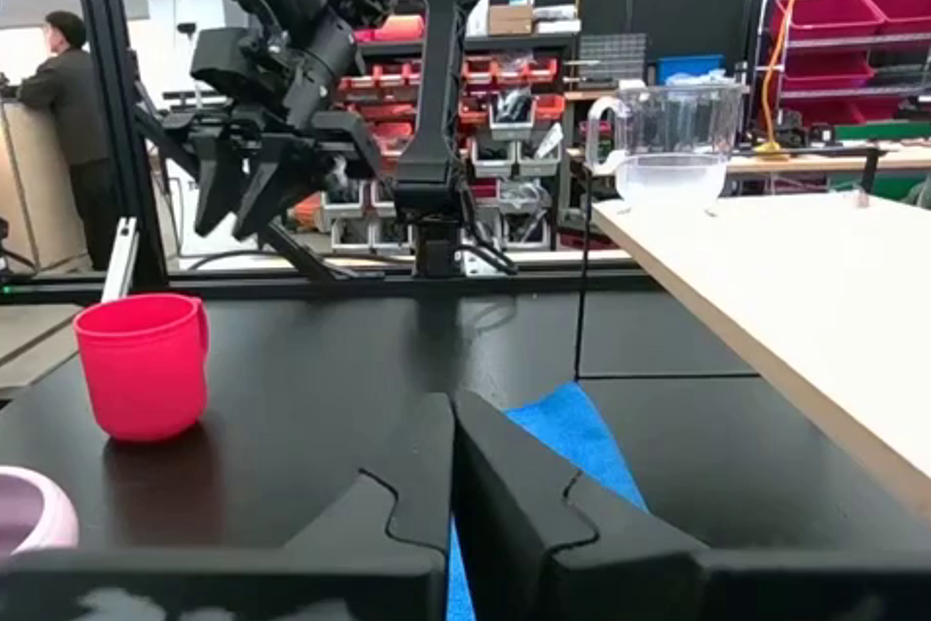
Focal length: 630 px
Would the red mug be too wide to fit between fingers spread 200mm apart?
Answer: No
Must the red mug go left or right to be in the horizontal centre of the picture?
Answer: Right
